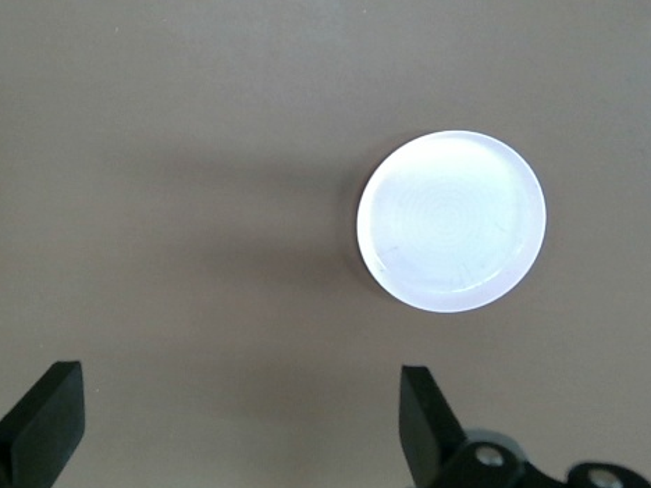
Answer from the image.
<question>How broad is the white plate @ column 451, row 216?</question>
<answer>18.4 centimetres.</answer>
<question>What distance is the white plate @ column 451, row 216 from the camera at?</question>
<answer>54.2 centimetres.</answer>
